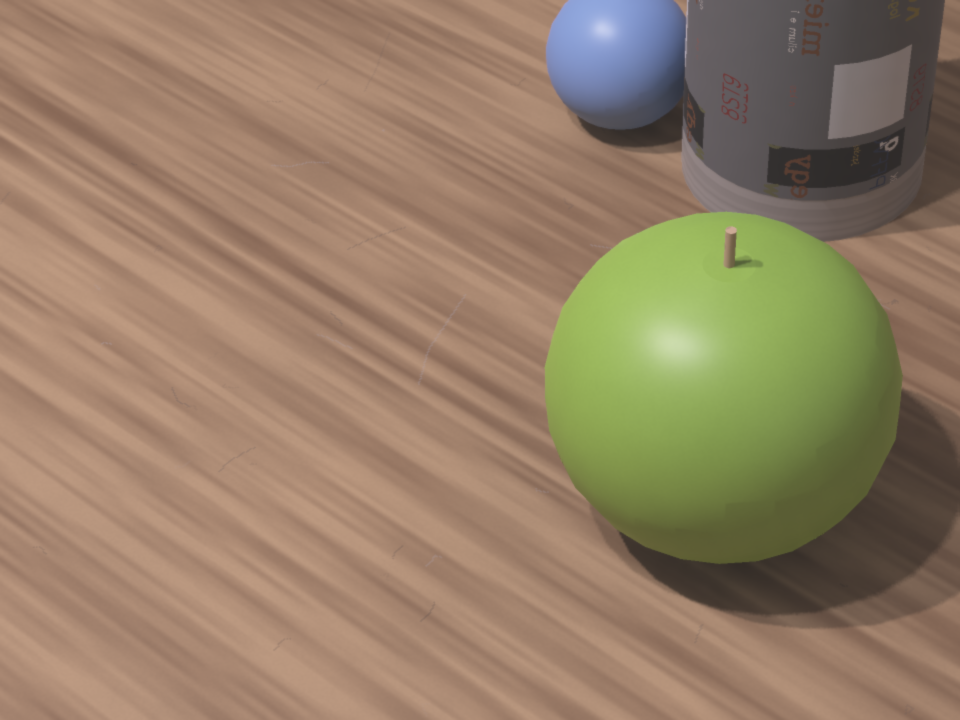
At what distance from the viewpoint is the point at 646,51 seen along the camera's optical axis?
671mm

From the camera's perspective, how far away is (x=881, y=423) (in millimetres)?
545

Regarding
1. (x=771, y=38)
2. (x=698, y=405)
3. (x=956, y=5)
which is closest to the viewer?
(x=698, y=405)

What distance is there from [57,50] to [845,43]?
0.829 feet

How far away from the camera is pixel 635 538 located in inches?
22.12

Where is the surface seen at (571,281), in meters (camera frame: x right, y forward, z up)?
(0.025, 0.654, 0.021)

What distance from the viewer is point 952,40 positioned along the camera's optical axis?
2.386ft

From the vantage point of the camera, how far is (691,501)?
537mm

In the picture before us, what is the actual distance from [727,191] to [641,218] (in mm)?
26

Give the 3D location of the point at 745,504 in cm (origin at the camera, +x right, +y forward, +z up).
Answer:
(5.9, 53.6, -3.2)

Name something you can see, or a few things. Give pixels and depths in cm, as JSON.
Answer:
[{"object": "ball", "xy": [618, 60], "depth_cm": 67.0}]

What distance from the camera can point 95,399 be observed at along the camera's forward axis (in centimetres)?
62.6

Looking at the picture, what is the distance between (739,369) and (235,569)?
0.137 meters

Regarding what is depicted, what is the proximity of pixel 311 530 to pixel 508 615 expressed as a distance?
0.056 metres

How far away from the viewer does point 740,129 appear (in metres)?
0.645

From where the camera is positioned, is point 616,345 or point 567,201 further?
point 567,201

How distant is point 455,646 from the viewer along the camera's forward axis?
0.564 metres

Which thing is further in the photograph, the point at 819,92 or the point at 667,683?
the point at 819,92
